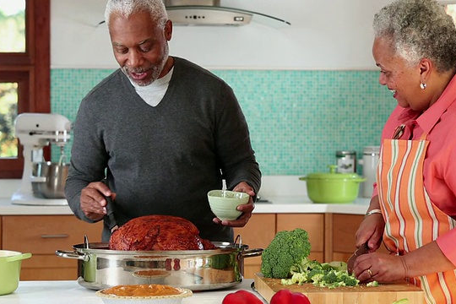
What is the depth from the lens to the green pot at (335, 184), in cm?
415.2
